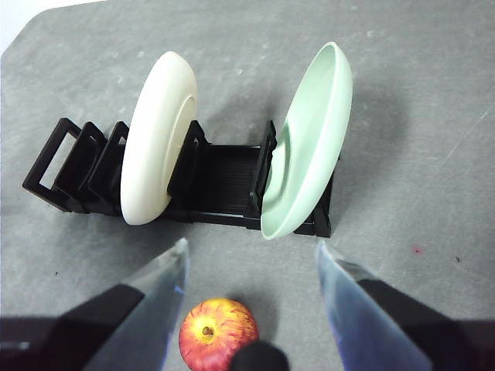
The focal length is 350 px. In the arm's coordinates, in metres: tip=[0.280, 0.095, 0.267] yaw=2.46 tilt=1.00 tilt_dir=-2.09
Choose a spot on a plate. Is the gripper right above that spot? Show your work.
Plate: pixel (312, 106)
Where the gripper would land: (317, 359)
Offset right in the image ≈ 0.028 m
Offset up in the image ≈ 0.243 m
Image right, in the arm's axes = (cos(yaw), sin(yaw)) = (cos(2.46), sin(2.46)) = (-0.777, 0.630)
Image up, in the arm's axes = (-sin(yaw), cos(yaw)) = (-0.630, -0.777)
Move = offset right * image right + offset up * image up = 0.028 * (-0.777, 0.630) + 0.243 * (-0.630, -0.777) = (-0.175, -0.171) m
Target = tip + move = (0.280, 0.095) + (-0.175, -0.171) = (0.105, -0.076) m
Distance to move = sqrt((-0.175)^2 + (-0.171)^2) = 0.245 m
Lined up (within 0.02 m)? 0.245 >= 0.02, so no
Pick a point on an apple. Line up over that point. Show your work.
Apple: pixel (219, 326)
Where the gripper would land: (317, 359)
Offset right in the image ≈ -0.080 m
Offset up in the image ≈ 0.020 m
Image right, in the arm's axes = (cos(yaw), sin(yaw)) = (cos(2.46), sin(2.46)) = (-0.777, 0.630)
Image up, in the arm's axes = (-sin(yaw), cos(yaw)) = (-0.630, -0.777)
Move = offset right * image right + offset up * image up = -0.080 * (-0.777, 0.630) + 0.020 * (-0.630, -0.777) = (0.050, -0.066) m
Target = tip + move = (0.280, 0.095) + (0.050, -0.066) = (0.330, 0.029) m
Distance to move = sqrt(0.050^2 + (-0.066)^2) = 0.083 m
Already lined up (within 0.02 m)? 0.083 >= 0.02, so no
